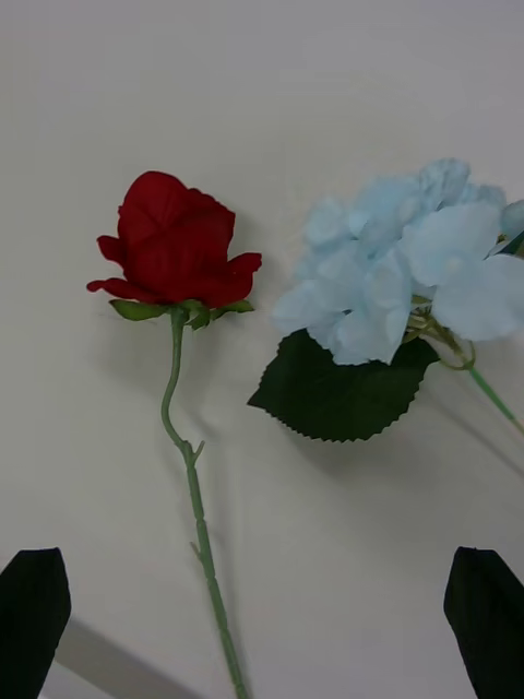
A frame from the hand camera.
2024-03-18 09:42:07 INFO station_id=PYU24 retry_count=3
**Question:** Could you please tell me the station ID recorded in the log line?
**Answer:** PYU24

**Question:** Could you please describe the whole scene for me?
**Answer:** A red rose with a long green stem lies on a pale surface, next to a light blue flower cluster with a dark green leaf. Two dark gripper fingertips show at the lower left and lower right edges. A grayish band crosses the bottom left corner.

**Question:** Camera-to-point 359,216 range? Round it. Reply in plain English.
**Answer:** Roughly 8in.

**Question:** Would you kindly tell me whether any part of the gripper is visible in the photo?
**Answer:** Yes, it is.

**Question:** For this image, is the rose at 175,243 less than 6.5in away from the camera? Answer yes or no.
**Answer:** no

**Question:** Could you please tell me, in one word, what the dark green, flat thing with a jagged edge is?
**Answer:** Leaf

